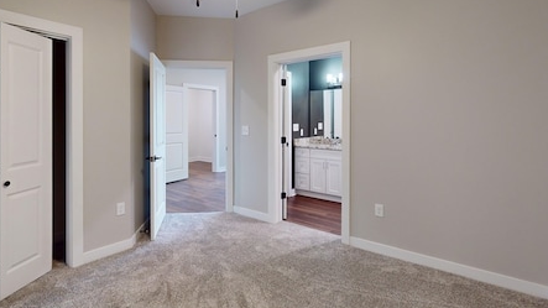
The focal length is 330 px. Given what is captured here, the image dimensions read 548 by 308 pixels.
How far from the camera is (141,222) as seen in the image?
3.74 meters

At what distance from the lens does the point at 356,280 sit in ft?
8.80

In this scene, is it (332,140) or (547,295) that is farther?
(332,140)

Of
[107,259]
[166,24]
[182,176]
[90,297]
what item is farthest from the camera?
[182,176]

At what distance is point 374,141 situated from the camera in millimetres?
3262

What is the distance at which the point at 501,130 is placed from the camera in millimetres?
2579

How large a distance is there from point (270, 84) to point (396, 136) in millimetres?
1692

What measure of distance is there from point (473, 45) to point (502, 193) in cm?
118

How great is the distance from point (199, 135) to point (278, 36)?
675 cm

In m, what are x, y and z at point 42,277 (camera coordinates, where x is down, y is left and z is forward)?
(1.00, 1.88, 2.61)

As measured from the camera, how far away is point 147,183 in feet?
12.9

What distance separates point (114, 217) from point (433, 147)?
3.02 metres

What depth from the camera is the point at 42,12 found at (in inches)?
99.7

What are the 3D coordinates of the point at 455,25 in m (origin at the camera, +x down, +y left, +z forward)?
(-1.06, -1.49, 2.74)

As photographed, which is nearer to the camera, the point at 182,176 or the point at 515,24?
the point at 515,24

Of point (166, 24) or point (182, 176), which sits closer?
point (166, 24)

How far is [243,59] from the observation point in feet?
14.3

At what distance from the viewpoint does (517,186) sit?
2532mm

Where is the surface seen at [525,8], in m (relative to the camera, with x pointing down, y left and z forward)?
(-1.06, -1.81, 2.43)

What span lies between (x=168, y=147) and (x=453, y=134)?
5.68 metres

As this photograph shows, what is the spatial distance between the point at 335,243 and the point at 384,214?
2.02 feet

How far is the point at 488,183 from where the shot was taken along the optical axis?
2.66 metres

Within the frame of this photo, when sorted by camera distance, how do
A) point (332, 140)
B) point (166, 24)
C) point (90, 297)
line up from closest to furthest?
point (90, 297)
point (166, 24)
point (332, 140)
